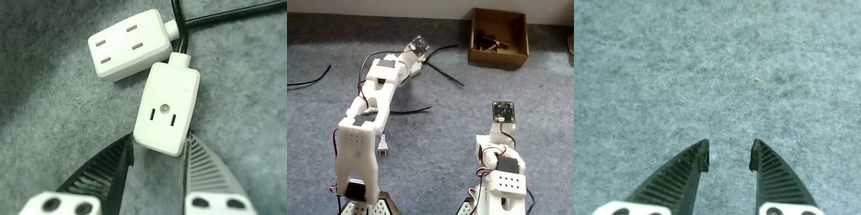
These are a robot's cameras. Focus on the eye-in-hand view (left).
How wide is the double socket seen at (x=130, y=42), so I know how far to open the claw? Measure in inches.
1.2 in
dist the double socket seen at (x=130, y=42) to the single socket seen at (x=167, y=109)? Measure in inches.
1.7 in
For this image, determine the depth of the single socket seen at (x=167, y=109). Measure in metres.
0.111 m
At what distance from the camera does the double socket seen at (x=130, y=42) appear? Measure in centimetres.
11.6 cm
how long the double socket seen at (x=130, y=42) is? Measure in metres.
0.053 m
